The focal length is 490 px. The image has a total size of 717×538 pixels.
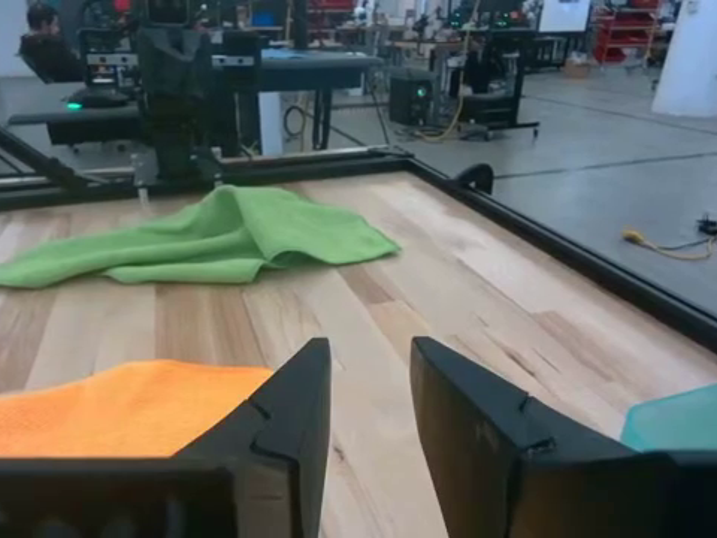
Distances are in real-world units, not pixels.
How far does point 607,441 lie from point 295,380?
4.6cm

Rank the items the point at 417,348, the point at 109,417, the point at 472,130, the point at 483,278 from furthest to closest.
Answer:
1. the point at 472,130
2. the point at 483,278
3. the point at 109,417
4. the point at 417,348

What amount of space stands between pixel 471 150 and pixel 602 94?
8.931 feet

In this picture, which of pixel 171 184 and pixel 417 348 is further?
pixel 171 184

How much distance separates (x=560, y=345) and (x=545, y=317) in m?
0.039

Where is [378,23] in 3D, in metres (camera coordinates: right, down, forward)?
(0.191, -2.407, 4.754)

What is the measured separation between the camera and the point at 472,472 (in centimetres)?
7.3

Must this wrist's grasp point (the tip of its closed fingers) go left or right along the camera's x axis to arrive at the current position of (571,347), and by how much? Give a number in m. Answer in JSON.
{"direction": "right", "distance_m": 0.160}

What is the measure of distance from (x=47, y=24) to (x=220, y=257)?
4406 millimetres

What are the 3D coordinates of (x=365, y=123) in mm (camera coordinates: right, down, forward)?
(60, -1476, 4927)

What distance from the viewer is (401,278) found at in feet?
1.551

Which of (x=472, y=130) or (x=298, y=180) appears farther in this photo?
(x=472, y=130)

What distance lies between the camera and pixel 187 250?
49.5 centimetres

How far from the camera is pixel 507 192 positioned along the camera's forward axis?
11.240 feet

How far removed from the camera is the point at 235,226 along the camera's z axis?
0.532 meters

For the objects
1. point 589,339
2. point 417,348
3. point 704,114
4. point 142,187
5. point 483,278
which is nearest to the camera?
point 417,348

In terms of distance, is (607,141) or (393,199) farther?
(607,141)

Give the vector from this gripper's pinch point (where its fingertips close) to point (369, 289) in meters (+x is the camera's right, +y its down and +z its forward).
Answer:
(0.007, 0.000, 0.343)

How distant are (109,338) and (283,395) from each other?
0.351 meters

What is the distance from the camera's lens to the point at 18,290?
1.418 ft

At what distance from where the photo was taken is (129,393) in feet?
0.981

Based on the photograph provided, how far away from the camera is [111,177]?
0.692m

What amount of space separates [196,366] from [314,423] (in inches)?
11.09

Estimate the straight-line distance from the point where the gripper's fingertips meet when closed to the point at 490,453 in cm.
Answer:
4.5

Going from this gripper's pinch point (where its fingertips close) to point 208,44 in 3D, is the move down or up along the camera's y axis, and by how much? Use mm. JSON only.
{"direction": "up", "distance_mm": 255}

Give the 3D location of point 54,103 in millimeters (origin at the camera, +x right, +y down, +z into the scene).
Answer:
(-658, -357, 995)

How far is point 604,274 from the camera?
0.469 metres
